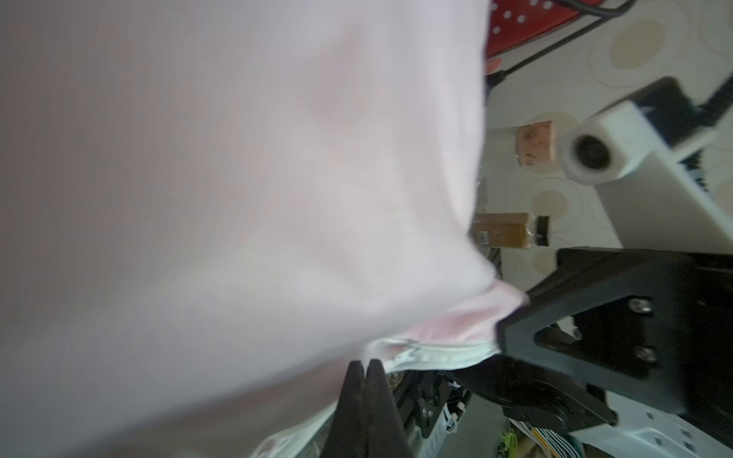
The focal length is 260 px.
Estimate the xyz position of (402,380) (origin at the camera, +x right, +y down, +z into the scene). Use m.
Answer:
(0.040, 0.147, 0.264)

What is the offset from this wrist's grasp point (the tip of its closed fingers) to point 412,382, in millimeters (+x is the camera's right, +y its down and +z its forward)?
(51, 105, 179)

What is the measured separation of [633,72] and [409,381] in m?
0.563

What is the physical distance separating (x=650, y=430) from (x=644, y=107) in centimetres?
26.2

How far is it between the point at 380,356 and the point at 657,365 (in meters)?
0.128

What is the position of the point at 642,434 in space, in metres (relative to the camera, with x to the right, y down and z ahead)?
(0.239, 0.165, 0.219)

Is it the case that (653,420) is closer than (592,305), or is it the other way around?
(592,305)

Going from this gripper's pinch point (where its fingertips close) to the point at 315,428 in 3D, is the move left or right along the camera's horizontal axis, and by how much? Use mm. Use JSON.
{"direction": "left", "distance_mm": 22}

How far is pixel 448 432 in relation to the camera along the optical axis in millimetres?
331

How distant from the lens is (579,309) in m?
0.127

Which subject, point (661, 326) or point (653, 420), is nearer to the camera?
point (661, 326)

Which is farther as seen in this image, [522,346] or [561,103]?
[561,103]

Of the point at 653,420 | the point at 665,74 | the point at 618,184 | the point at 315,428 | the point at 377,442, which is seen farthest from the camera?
the point at 665,74

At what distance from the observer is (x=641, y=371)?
12.2cm

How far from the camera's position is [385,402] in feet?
0.236

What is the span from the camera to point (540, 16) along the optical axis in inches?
10.64

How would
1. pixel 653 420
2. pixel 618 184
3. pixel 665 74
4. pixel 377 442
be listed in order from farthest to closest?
1. pixel 665 74
2. pixel 653 420
3. pixel 618 184
4. pixel 377 442

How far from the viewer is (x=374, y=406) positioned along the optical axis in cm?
7.1

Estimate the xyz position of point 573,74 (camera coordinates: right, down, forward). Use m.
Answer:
(0.374, -0.257, 0.455)

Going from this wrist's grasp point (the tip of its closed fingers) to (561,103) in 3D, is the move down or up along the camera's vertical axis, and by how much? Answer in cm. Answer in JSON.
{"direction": "up", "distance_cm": 26.8}

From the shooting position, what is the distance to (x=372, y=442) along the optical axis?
0.060 meters

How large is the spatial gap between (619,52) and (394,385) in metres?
0.586

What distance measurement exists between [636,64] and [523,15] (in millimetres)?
292

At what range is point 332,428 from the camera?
6.5 cm

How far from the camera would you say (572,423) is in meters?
0.237

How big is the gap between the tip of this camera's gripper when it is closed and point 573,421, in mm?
265

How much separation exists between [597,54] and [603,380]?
53.9 centimetres
